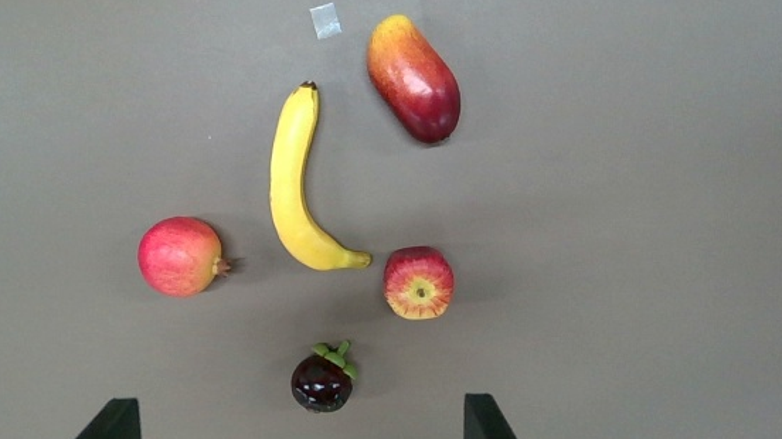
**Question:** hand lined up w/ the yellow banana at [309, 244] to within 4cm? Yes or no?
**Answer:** Yes.

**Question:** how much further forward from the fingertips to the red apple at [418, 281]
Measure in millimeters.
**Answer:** 337mm.

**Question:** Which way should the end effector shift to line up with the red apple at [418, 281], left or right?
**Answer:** Right.

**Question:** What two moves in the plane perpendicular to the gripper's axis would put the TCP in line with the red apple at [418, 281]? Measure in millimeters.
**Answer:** Right by 82mm and down by 40mm.

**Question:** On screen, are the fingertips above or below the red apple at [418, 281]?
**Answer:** Below.

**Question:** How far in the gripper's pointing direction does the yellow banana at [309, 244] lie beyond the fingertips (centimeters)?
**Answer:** 36.8cm.

